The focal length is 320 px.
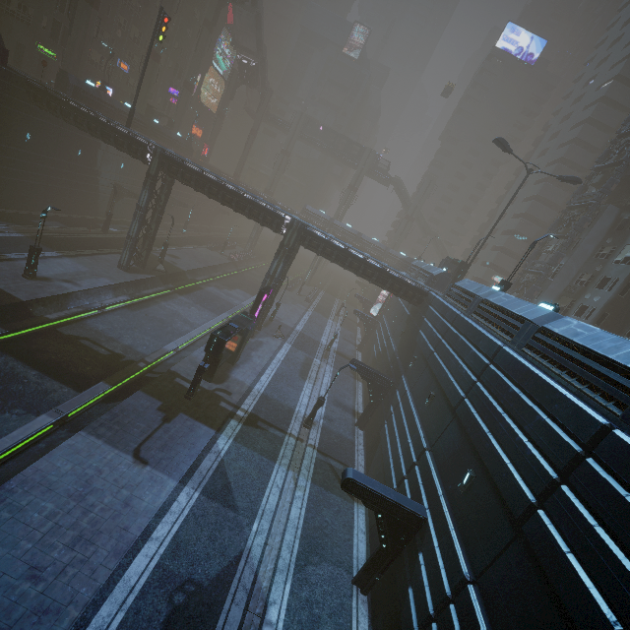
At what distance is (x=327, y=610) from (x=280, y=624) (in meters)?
2.14

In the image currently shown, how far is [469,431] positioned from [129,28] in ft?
210

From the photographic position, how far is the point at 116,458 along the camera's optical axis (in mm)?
13891

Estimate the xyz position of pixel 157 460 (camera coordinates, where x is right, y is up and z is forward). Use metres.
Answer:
(-7.34, -6.79, 14.73)

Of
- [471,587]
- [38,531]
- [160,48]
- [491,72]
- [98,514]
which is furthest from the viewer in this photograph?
[491,72]

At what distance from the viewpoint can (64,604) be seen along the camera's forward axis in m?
9.26

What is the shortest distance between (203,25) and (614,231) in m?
61.7

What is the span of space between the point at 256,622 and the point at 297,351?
23137 mm

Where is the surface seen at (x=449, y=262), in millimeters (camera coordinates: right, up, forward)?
(15756, 6175, 36938)

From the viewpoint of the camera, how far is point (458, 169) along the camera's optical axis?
77.9 meters

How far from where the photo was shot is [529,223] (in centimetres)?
5084

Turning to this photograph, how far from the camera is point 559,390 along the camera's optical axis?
9578 millimetres

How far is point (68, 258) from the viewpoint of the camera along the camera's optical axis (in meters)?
27.9

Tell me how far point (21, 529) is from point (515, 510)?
50.6 feet

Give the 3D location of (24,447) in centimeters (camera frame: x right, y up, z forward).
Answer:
(-1235, -562, 1338)

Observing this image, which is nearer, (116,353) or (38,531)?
(38,531)

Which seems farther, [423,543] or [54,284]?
[54,284]

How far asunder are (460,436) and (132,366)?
19.1 m

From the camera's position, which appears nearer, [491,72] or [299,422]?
[299,422]

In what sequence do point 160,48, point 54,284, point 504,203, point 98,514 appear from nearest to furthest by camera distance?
point 98,514, point 54,284, point 160,48, point 504,203

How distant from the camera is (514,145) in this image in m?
75.1

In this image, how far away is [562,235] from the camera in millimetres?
33875

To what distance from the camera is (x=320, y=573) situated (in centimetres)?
1359
